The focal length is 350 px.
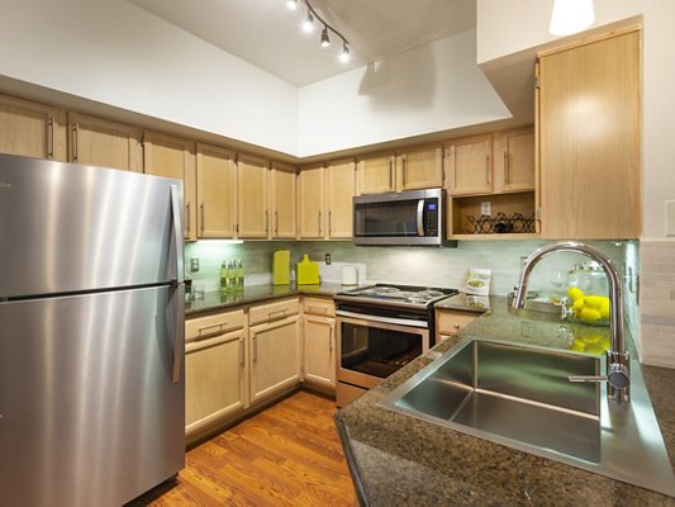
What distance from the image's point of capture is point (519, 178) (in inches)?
93.9

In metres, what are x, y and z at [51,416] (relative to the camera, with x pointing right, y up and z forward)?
(-1.18, -0.67, 1.43)

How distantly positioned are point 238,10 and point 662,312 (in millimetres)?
2427

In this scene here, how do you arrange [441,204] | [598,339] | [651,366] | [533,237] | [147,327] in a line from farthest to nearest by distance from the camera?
[441,204], [533,237], [147,327], [598,339], [651,366]

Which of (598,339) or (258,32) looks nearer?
(598,339)

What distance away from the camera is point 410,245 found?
2622 mm

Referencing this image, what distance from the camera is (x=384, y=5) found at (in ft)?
6.73

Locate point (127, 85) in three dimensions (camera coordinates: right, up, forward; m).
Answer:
(-1.17, 0.93, 1.93)

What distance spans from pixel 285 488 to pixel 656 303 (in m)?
1.85

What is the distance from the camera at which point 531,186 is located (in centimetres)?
232

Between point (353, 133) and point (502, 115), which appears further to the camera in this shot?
point (353, 133)

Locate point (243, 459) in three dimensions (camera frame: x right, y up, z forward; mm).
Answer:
(-574, -1256, 2149)

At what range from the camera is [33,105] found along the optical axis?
5.71 feet

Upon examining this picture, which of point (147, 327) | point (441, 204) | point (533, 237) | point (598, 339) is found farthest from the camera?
point (441, 204)

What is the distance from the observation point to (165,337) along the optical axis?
1810 mm

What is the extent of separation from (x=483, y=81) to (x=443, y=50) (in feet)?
1.24

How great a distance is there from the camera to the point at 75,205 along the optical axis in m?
1.47

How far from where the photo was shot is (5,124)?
165 cm

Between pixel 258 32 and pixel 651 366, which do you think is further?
pixel 258 32

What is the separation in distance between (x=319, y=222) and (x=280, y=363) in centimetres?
125

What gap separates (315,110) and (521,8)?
194 centimetres

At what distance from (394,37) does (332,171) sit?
1.14m

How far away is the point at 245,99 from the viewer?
2.64 m
